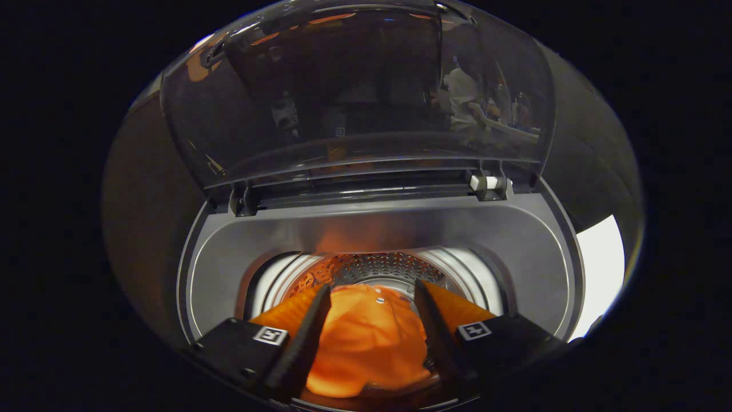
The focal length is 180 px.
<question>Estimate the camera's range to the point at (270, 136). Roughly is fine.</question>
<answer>18 centimetres</answer>
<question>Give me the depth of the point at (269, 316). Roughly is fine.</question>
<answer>7 centimetres</answer>
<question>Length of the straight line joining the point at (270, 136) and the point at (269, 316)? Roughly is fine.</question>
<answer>20 centimetres</answer>
